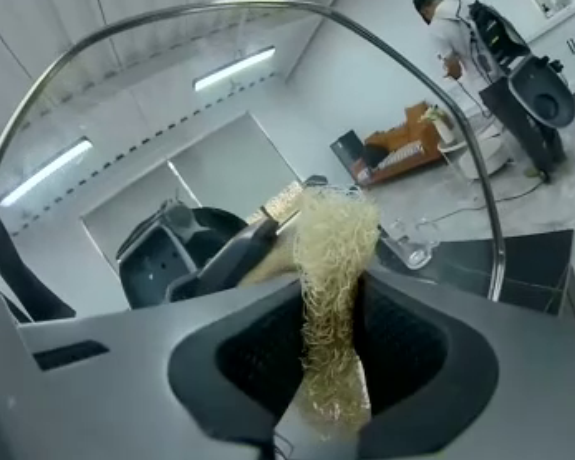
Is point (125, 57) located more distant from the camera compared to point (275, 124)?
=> nope
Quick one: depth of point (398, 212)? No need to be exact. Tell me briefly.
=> It's roughly 2.5 m from the lens.
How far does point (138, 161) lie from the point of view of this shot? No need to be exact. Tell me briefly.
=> Approximately 3.9 m.
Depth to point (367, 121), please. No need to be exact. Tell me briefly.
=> About 3.7 m from the camera.
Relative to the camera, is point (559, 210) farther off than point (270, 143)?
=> nope
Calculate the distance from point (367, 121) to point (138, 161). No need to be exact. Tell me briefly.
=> 3.9 m
